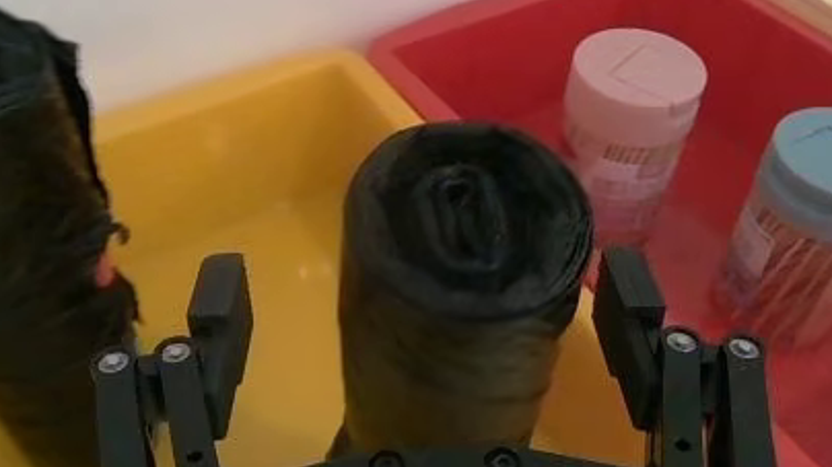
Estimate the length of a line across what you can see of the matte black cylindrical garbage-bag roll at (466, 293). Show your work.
True span ≈ 4.0 cm
Opposite edges: (340, 287), (576, 300)
Apparent span = √((576 − 340)² + (300 − 287)²) = 236 px
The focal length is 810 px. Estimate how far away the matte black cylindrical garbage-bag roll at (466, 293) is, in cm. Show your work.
Depth = focal length × true span / apparent span = 810 × 4.0 / 236 = 13.7 cm
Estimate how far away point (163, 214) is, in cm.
32.1
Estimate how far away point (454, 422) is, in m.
0.151
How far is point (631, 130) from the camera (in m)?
0.304
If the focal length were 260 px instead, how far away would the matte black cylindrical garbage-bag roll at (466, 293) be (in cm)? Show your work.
Depth = focal length × true span / apparent span = 260 × 4.0 / 236 = 4.4 cm
